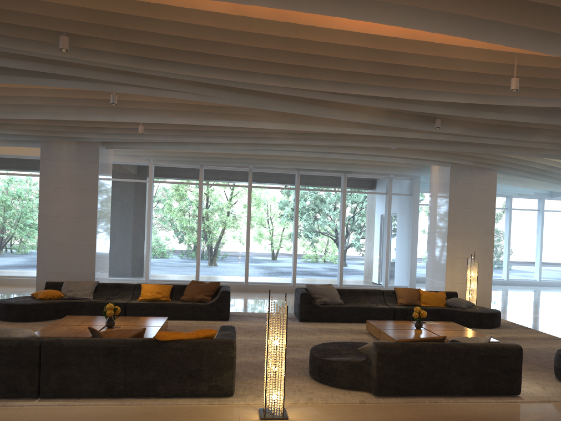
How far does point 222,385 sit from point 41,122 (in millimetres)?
7498

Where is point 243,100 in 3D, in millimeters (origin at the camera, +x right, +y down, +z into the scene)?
(-499, -1497, 6868)

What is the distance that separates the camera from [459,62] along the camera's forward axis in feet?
19.6

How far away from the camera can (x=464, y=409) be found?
482 cm

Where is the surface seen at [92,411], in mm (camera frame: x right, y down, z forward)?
(-1740, 1856, 4517)

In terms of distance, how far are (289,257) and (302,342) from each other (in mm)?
6836

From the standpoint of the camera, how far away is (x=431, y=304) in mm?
9894

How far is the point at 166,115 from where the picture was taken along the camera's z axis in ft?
27.7

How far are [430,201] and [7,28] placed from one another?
10.7 m

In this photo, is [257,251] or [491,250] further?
[257,251]

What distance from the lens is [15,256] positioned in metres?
13.6

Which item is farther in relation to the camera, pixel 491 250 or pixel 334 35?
pixel 491 250

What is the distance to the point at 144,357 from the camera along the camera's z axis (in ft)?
15.9

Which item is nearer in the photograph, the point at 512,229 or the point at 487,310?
the point at 487,310

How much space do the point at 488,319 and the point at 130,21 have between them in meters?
7.94

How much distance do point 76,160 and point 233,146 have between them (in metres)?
3.58

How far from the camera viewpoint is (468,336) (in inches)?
292

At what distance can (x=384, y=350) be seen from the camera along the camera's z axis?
5070 millimetres

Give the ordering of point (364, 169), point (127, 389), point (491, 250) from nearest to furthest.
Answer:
point (127, 389) → point (491, 250) → point (364, 169)

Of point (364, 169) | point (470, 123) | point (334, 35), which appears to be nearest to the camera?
point (334, 35)

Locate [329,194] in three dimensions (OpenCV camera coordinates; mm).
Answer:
(1444, -480, 14538)

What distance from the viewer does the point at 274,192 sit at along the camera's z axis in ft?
47.2

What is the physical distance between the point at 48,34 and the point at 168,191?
8.94m
